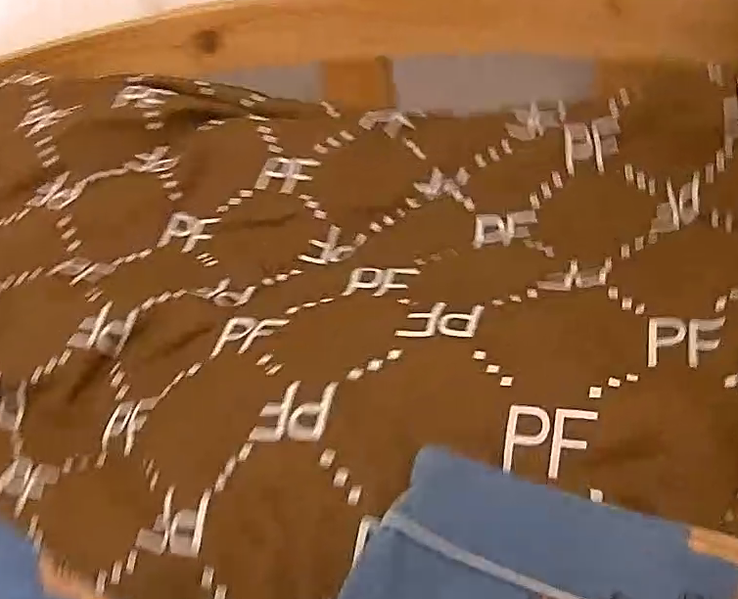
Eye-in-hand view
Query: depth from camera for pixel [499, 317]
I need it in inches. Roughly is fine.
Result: 12
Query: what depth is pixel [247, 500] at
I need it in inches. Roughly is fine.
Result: 11
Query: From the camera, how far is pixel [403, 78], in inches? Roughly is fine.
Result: 20
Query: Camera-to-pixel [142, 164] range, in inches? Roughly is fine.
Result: 19
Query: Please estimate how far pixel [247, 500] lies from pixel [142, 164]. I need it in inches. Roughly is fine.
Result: 12
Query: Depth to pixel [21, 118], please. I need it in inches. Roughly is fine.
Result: 19
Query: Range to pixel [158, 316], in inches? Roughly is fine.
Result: 15
